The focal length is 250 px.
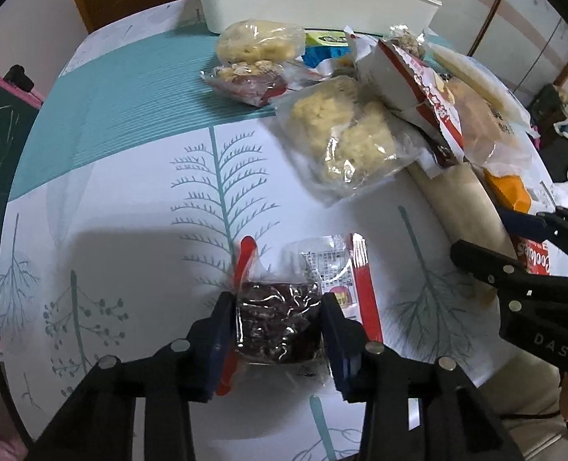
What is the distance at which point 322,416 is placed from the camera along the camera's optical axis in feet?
0.32

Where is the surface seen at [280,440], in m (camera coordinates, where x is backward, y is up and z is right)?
(-0.092, -0.104, 0.000)

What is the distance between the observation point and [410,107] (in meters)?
0.12

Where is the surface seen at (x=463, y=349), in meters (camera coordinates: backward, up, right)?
(-0.112, -0.072, 0.112)

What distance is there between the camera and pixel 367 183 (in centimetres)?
14.1

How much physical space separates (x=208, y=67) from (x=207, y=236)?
6.43 inches

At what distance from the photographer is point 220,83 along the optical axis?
0.14 m

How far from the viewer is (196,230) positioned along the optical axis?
13.0 centimetres

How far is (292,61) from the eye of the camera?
155 millimetres

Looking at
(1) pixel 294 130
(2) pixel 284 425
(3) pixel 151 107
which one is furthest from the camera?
(3) pixel 151 107

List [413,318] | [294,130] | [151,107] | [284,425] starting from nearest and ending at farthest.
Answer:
[284,425] < [413,318] < [294,130] < [151,107]

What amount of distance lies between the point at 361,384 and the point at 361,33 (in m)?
0.35

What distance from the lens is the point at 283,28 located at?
0.15 m

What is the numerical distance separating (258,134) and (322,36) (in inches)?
5.47

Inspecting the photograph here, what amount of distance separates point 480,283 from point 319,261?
11.7cm

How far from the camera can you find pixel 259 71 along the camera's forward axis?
0.456ft

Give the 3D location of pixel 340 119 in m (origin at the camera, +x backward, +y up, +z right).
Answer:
(-0.129, 0.063, 0.032)

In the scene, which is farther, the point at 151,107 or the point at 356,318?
the point at 151,107

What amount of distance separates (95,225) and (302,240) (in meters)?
0.13

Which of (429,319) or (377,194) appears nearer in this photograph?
(429,319)

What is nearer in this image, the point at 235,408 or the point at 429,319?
the point at 235,408

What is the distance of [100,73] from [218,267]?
0.911 feet

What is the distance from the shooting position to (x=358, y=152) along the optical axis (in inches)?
4.97
